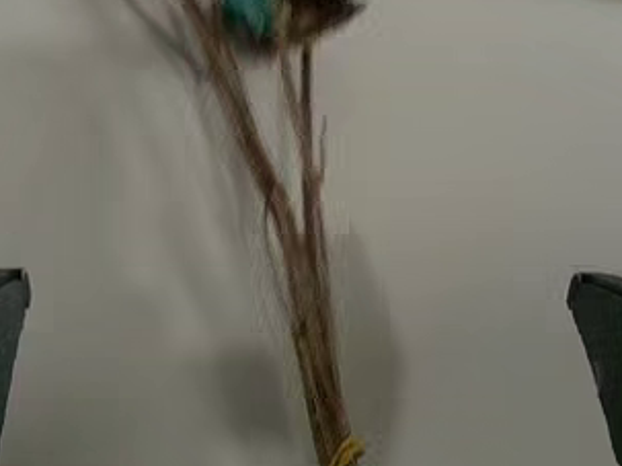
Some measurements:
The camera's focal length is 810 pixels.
Q: distance camera the point at column 212, row 341
Round it.
A: Approximately 16 centimeters
Q: distance camera the point at column 134, row 315
Round it.
A: Approximately 16 centimeters
Q: distance camera the point at column 397, row 432
Round it.
A: Approximately 15 centimeters
Q: distance camera the point at column 21, row 64
Round it.
A: Approximately 18 centimeters
Q: distance camera the point at column 173, row 462
Round it.
A: Approximately 15 centimeters
Q: distance camera the point at column 101, row 66
Round it.
A: Approximately 19 centimeters
Q: Depth to the point at column 610, row 376, please. Round it.
A: Approximately 10 centimeters
Q: Can you measure the point at column 173, row 462 to the point at column 101, row 66? Round it.
A: Approximately 10 centimeters
